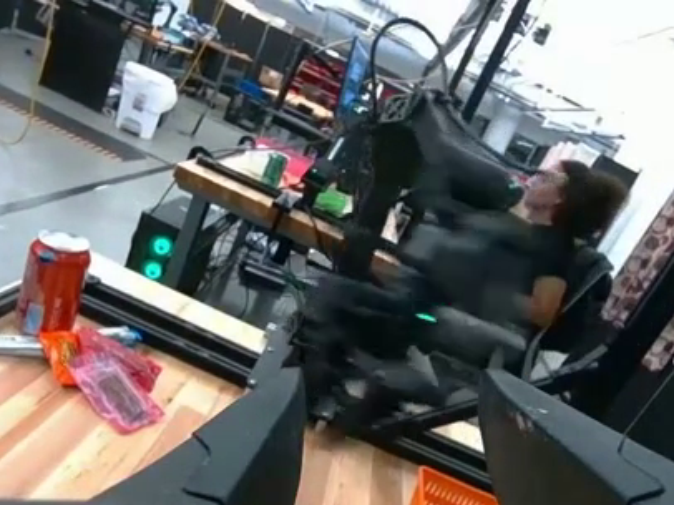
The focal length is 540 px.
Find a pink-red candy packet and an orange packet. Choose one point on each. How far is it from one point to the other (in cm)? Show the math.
Pink-red candy packet: at (118, 399), depth ≈ 61.0 cm
Orange packet: at (58, 341), depth ≈ 63.0 cm
Offset across the image ≈ 10.2 cm
Depth offset = 63.0 - 61.0 = 2.0 cm
Distance = √(offset across the image² + depth offset²) = √(10.2² + 2.0²) = 10.4 cm
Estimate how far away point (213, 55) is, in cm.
536.0
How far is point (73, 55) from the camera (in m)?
5.00
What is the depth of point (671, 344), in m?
3.14
